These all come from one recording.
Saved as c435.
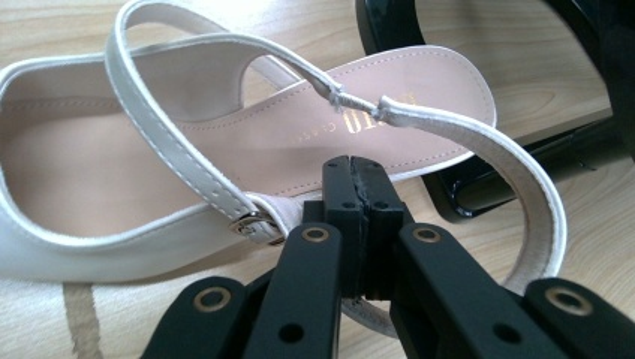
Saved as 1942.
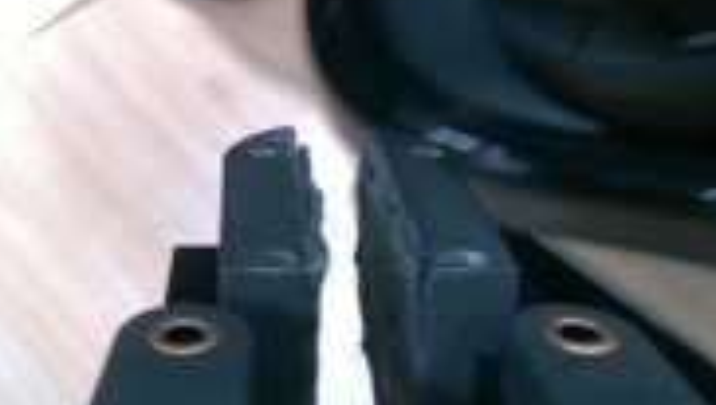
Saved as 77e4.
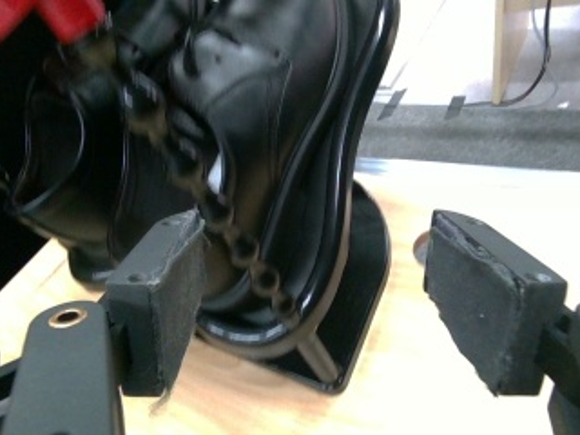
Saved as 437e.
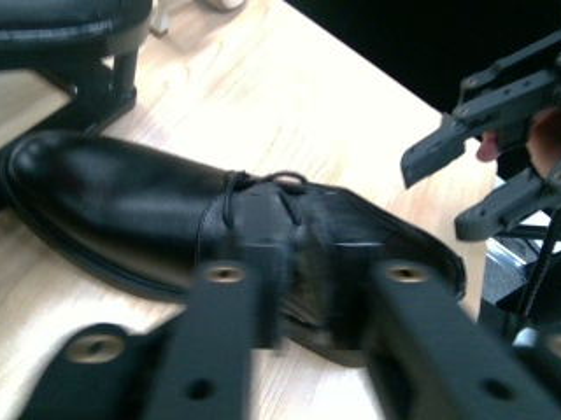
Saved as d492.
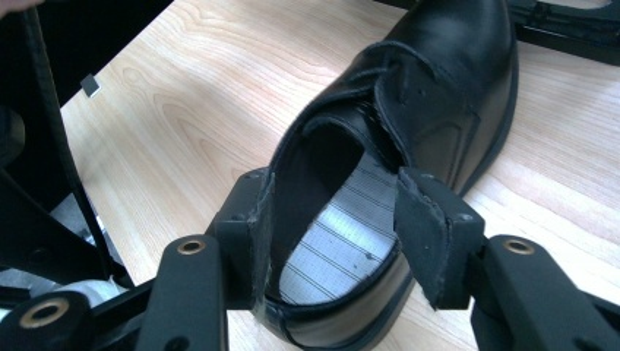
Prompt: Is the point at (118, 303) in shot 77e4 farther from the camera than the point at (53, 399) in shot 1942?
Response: No

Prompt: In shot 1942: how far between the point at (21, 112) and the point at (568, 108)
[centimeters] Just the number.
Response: 25.8

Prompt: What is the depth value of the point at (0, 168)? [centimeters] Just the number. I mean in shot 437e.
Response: 21.8

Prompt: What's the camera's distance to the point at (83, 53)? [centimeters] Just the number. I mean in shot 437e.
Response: 18.9

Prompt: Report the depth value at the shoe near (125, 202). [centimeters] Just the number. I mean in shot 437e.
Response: 19.8

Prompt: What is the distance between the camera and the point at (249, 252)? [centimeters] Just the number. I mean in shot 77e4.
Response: 19.1

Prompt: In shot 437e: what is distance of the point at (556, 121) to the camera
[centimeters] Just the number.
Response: 23.0

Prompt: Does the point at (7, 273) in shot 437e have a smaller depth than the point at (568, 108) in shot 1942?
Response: No

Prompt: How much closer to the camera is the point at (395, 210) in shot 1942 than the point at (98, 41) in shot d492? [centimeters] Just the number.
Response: 39.5

